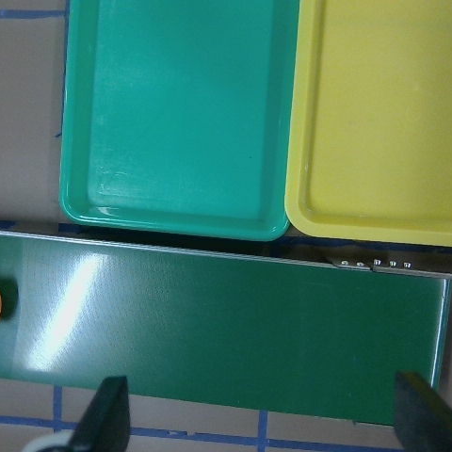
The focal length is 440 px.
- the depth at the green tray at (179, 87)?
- roughly 48.1 cm
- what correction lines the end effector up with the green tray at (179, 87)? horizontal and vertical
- left 6.4 cm, then up 17.4 cm
